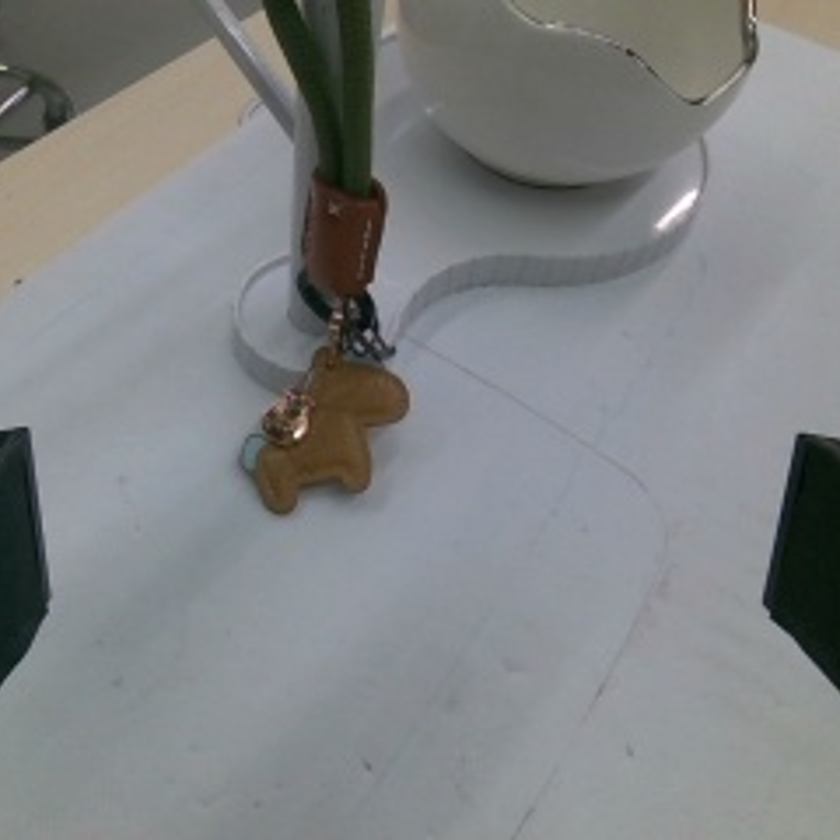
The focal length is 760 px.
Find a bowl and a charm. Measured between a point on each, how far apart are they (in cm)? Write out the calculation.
Bowl: at (579, 89), depth ≈ 24.9 cm
Charm: at (330, 435), depth ≈ 24.0 cm
Offset in the image plane ≈ 14.0 cm
Depth offset = 24.9 − 24.0 = 0.9 cm
Total distance = √(offset in the image plane² + depth offset²) = √(14.0² + 0.9²) = 14.0 cm
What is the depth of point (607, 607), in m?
0.23
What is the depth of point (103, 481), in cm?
23.9
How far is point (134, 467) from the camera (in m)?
0.24
